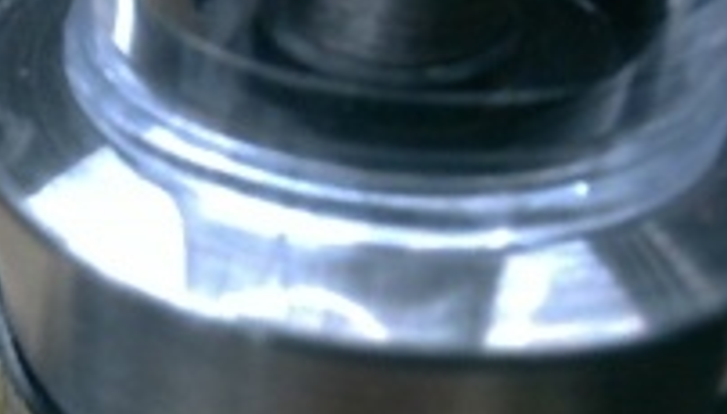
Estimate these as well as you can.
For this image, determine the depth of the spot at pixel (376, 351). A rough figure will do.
5 centimeters or so.
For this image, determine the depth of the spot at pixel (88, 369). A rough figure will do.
5 centimeters or so.
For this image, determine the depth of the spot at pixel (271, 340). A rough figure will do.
5 centimeters or so.
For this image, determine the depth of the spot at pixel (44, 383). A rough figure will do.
6 centimeters or so.
